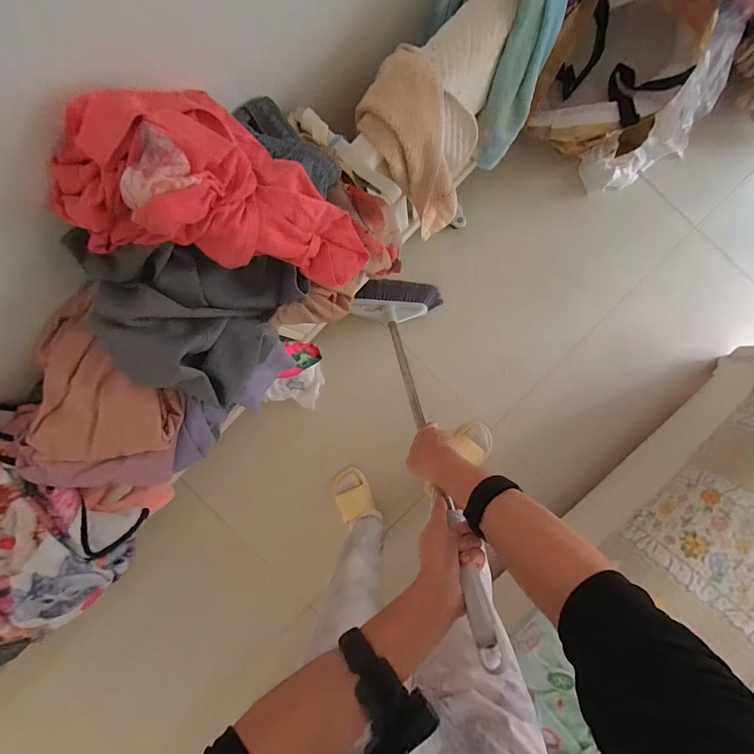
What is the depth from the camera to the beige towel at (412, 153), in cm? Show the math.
Edge pixels: (377, 71), (457, 204)
Real size across the view ≈ 28.1 cm
Size in the image = sqrt((457 - 377)^2 + (204 - 71)^2) = 155 px
Focal length ≈ 360 px
Depth = focal length * real size / size in the image = 360 * 28.1 / 155 = 65.3 cm
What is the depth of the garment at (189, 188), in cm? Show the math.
Edge pixels: (50, 206), (369, 253)
Real size across the view ≈ 38.7 cm
Size in the image = sqrt((369 - 50)^2 + (253 - 206)^2) = 322 px
Depth = focal length * real size / size in the image = 360 * 38.7 / 322 = 43.3 cm
